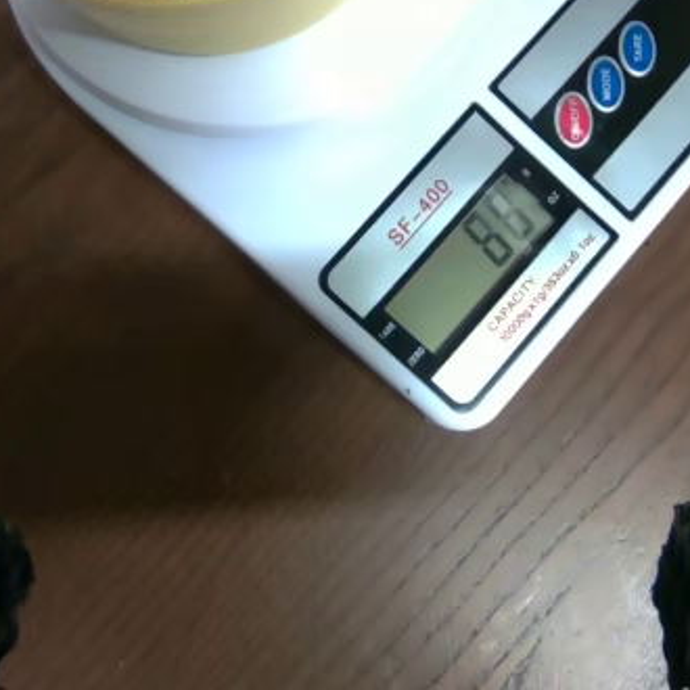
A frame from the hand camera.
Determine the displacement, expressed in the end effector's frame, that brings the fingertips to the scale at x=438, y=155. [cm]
Shift 2.5 cm to the right, 2.9 cm up and 11.7 cm forward.

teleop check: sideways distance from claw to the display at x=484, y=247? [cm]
I'd say 3.8 cm to the right.

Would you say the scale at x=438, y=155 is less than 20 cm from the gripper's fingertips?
yep

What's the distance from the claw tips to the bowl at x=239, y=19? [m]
I'd put it at 0.117 m.

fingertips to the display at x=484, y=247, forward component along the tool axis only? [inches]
4.1 in forward.

